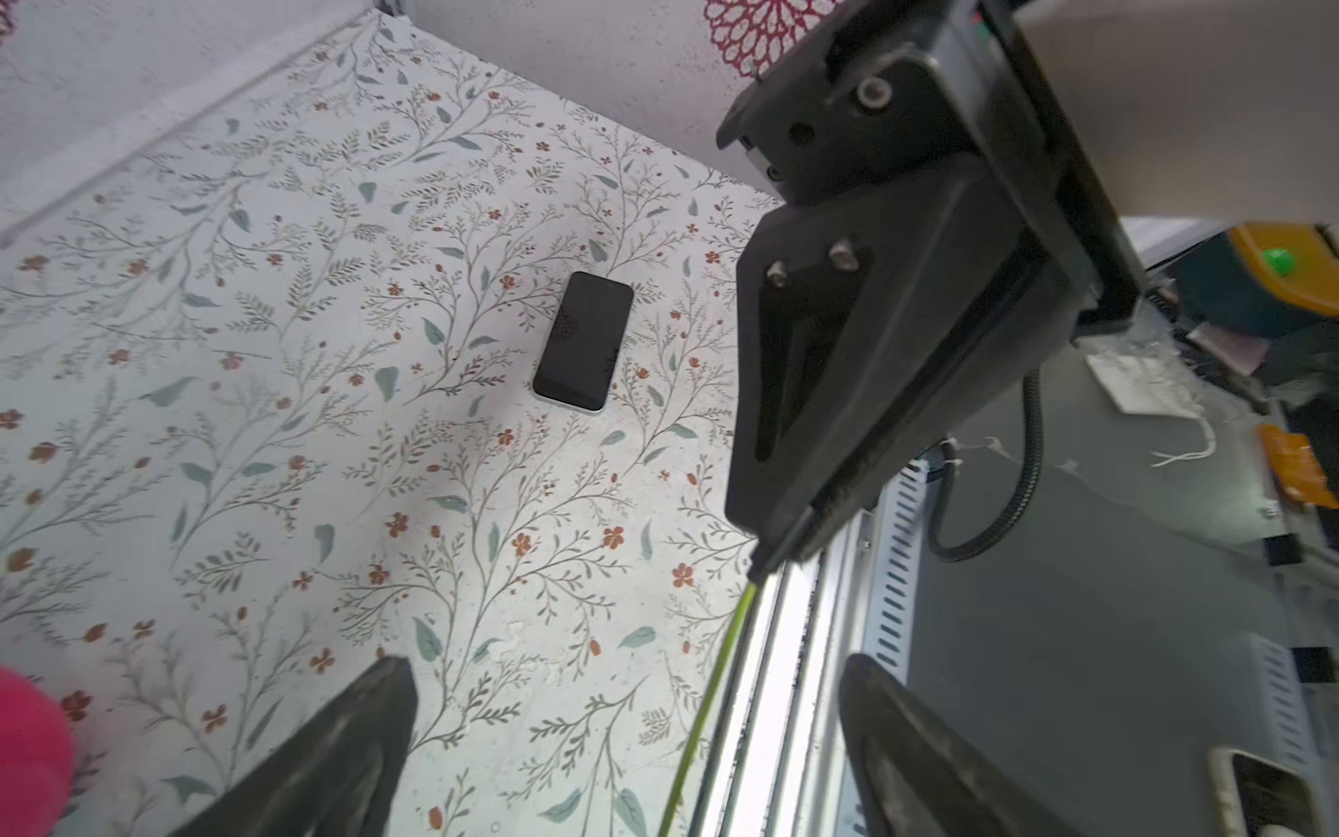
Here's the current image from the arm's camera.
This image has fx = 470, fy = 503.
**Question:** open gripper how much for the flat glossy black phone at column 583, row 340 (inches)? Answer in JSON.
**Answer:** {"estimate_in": 2.6}

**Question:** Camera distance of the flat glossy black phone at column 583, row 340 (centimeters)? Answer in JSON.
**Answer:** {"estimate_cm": 44.5}

